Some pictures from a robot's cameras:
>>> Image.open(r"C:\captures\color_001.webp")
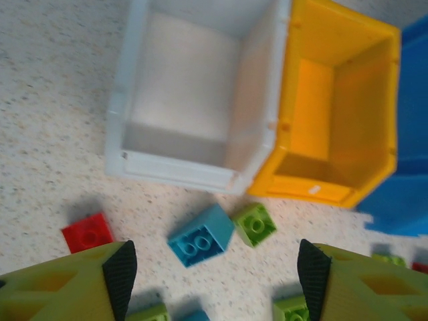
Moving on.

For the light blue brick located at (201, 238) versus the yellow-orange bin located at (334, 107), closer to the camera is the light blue brick.
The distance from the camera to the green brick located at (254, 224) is 25.6 cm.
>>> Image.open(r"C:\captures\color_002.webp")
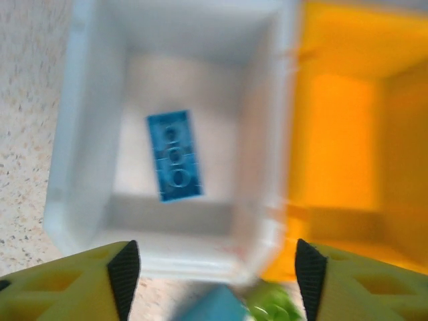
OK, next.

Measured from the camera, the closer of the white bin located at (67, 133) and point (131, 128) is the white bin located at (67, 133).
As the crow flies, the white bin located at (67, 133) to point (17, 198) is 10.9 cm.
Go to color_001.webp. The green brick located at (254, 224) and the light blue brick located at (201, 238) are 5.7 cm apart.
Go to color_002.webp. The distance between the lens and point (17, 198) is 19.8 cm.
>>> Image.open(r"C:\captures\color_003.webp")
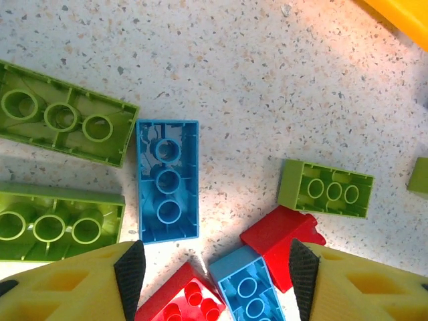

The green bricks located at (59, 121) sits 12.7 cm from the camera.
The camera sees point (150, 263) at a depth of 15.8 cm.
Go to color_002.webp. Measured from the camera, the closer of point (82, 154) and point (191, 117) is point (82, 154).
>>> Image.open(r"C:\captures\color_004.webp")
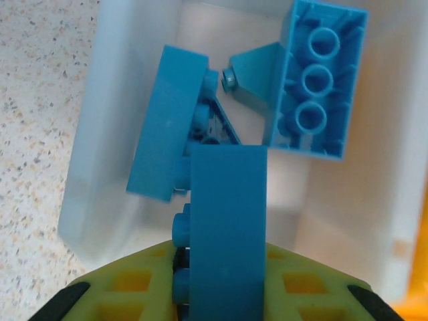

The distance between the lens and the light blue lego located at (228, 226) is 6.7 cm.
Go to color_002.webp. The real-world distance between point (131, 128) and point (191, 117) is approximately 4.9 cm.
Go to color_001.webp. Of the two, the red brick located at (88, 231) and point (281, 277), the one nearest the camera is the red brick located at (88, 231).
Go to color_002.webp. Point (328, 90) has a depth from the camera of 22.5 cm.
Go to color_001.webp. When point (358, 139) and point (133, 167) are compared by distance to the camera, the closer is point (133, 167).
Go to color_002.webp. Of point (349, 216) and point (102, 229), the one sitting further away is point (349, 216).
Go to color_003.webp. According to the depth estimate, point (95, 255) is 7.7 cm from the camera.
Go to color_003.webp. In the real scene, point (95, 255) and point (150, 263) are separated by 8.8 cm, point to point.
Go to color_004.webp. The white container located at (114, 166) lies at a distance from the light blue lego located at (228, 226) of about 5.8 cm.
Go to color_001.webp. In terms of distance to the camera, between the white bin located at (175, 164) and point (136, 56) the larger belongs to the white bin located at (175, 164).
